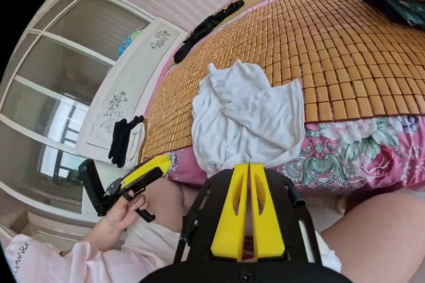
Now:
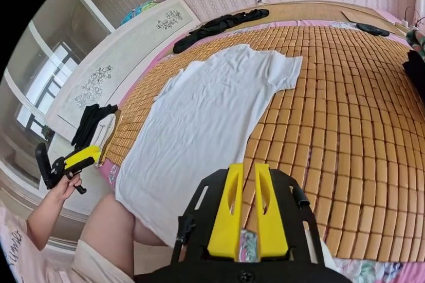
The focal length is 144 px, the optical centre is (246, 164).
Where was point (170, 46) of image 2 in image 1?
[170, 59]
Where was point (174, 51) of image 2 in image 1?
[176, 61]
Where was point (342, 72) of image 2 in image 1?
[311, 18]
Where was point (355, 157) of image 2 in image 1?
[334, 58]
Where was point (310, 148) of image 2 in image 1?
[300, 65]
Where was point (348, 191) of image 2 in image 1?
[337, 78]
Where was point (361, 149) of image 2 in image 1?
[337, 53]
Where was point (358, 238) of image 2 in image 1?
[360, 102]
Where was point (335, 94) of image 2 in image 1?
[309, 32]
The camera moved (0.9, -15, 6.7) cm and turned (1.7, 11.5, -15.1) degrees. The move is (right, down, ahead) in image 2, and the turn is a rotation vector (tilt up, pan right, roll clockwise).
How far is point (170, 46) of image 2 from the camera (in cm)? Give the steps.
In image 1: (170, 59)
Lens distortion: too large to triangulate
Depth by eye ≈ 96.8 cm
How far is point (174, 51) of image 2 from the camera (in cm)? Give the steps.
In image 1: (176, 61)
Lens distortion: too large to triangulate
Depth by eye ≈ 79.0 cm
